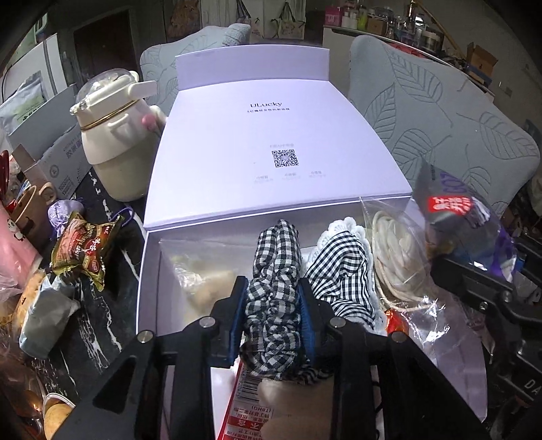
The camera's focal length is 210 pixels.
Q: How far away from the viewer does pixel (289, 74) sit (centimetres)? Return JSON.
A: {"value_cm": 24}
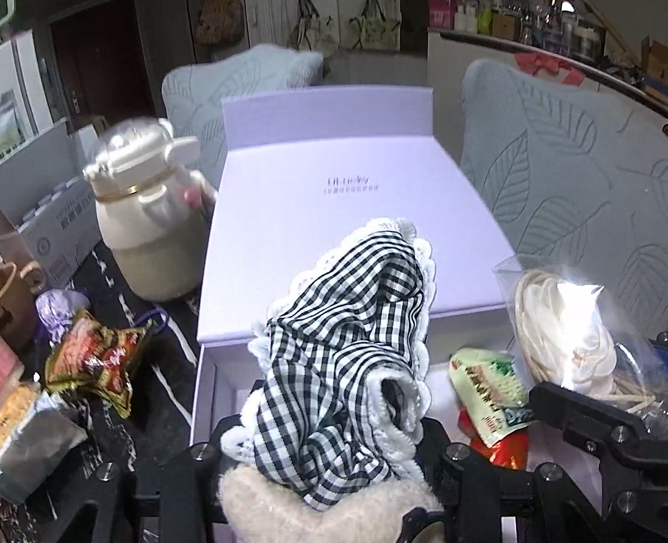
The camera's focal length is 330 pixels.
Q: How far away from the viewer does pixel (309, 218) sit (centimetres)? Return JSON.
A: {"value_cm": 24}
